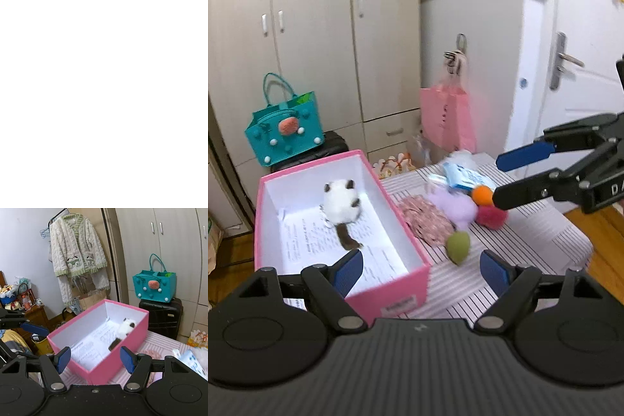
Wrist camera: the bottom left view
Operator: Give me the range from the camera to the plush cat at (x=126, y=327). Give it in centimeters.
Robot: about 42.0 centimeters
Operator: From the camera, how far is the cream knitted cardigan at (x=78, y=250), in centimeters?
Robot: about 108.8 centimeters
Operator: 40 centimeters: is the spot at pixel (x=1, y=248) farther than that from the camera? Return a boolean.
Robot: true
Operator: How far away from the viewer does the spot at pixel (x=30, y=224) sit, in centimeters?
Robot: about 110.9 centimeters
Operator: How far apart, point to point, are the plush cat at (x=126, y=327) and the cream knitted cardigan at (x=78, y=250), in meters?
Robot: about 0.965 meters
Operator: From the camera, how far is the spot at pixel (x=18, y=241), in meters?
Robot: about 1.102 meters
